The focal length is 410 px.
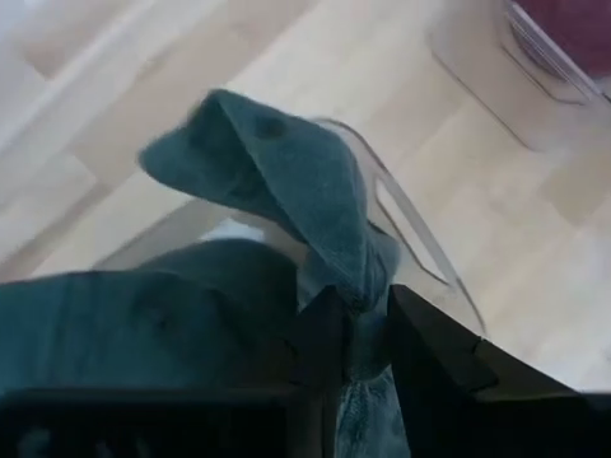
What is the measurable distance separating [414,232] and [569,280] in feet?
0.487

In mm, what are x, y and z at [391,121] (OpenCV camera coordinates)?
(71, -89, 341)

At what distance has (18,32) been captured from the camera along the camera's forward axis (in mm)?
310

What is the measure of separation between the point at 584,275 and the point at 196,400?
1.348ft

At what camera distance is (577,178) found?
0.358m

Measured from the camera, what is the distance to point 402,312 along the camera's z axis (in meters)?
0.084

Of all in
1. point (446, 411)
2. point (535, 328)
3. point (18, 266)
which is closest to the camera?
point (446, 411)

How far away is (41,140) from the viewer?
1.010 ft

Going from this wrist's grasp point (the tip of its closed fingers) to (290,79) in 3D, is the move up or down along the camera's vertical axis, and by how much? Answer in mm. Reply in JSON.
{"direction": "up", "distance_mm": 140}

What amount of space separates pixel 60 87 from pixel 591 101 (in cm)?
44.4

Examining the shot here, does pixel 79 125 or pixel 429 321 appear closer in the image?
pixel 429 321

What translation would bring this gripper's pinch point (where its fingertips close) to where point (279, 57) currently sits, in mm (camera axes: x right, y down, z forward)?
(-33, -158, 223)

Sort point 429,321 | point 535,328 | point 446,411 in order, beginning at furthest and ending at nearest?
point 535,328
point 429,321
point 446,411

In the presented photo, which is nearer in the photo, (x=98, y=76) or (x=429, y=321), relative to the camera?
(x=429, y=321)

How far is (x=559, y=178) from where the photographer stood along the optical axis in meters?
0.356

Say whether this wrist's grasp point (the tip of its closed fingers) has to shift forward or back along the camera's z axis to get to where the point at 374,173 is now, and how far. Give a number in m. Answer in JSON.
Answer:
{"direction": "forward", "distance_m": 0.228}

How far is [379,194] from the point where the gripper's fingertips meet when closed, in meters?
0.238

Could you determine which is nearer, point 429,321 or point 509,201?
point 429,321

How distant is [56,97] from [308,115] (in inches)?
7.50

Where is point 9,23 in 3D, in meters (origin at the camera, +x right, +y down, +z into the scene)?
(-0.220, -0.153, 0.309)

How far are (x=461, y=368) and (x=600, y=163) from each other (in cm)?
39.1

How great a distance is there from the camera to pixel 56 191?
0.308 m

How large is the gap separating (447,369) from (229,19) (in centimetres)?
33.7

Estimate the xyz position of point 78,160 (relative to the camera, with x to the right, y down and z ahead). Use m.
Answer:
(-0.170, -0.051, 0.310)

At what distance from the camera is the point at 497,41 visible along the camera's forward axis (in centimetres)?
35.5

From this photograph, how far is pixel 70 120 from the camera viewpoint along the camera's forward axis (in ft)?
1.020

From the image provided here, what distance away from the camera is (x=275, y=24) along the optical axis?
33.3 cm
